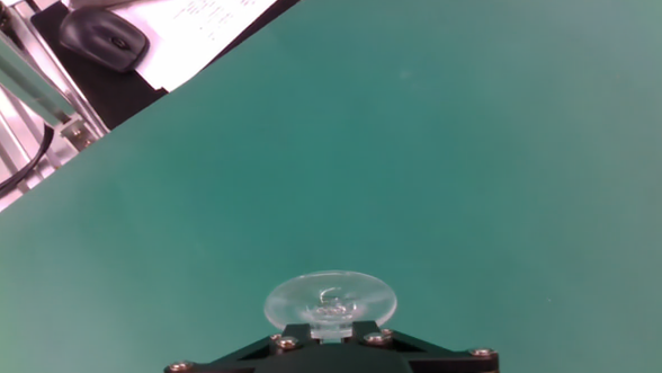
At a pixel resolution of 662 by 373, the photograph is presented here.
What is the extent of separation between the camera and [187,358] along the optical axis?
459 mm

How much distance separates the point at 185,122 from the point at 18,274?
0.733 feet

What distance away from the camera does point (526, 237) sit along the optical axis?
474 mm

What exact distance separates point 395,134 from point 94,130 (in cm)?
32.5

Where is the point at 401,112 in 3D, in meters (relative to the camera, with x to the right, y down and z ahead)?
(0.074, -0.078, 0.537)

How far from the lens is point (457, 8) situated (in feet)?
1.90

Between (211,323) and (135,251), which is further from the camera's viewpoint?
(135,251)

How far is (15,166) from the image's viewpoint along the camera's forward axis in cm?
55.9

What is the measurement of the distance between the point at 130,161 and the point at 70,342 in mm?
186

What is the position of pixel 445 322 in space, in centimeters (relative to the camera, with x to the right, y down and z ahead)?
(10.2, 12.2, 45.1)

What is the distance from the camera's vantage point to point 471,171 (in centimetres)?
50.4

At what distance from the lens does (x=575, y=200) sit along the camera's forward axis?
19.03 inches

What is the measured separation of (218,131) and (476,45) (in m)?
0.29

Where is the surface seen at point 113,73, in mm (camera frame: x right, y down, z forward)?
(-247, -128, 586)

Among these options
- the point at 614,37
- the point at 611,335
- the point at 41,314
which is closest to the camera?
the point at 611,335

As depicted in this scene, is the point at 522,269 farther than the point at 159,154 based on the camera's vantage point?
No

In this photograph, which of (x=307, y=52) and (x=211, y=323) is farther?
(x=307, y=52)

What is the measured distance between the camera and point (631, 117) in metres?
0.51

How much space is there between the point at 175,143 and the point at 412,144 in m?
0.25

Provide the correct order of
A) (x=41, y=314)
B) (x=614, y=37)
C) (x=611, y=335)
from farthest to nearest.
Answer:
(x=614, y=37)
(x=41, y=314)
(x=611, y=335)

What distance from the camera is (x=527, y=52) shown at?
55.0 cm

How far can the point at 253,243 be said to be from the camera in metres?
0.50

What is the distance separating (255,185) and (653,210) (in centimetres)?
38.2
